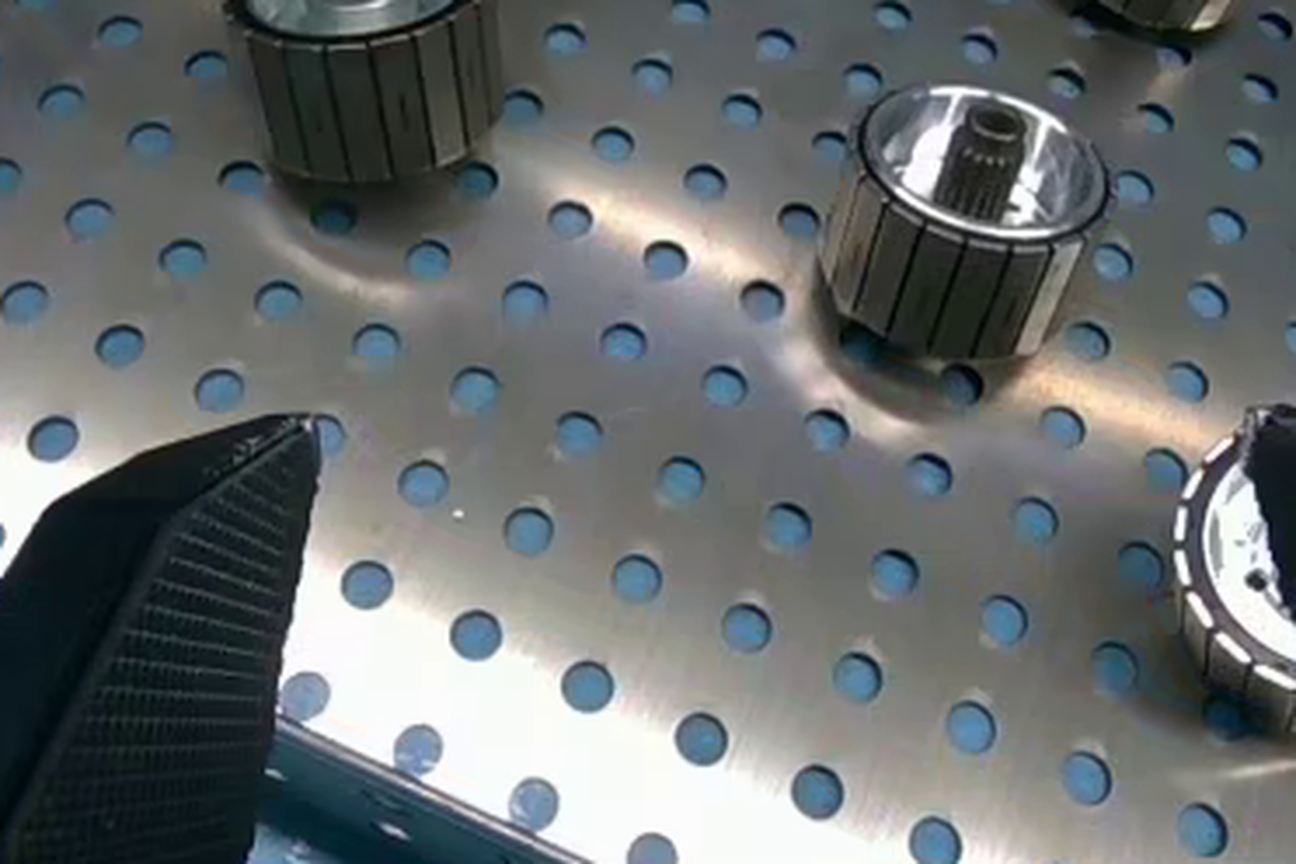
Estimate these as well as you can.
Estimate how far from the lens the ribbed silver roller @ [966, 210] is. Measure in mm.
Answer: Seen from the camera, the ribbed silver roller @ [966, 210] lies at a depth of 192 mm.
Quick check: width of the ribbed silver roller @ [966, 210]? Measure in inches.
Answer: Side to side, the width of the ribbed silver roller @ [966, 210] is about 1.3 in.
